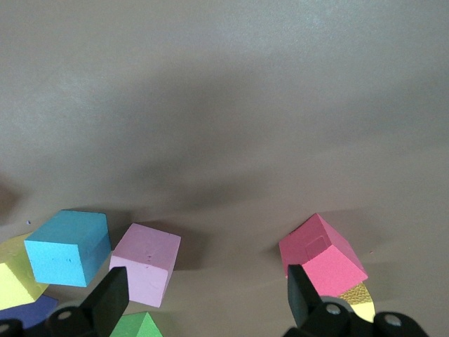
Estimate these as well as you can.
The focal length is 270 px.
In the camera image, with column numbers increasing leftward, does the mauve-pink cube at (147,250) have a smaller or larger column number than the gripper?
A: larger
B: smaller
A
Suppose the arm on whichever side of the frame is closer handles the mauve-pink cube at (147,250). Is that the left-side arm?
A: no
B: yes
B
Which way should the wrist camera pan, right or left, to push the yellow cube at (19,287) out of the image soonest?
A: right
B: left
A
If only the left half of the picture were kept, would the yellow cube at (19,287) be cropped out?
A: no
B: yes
A
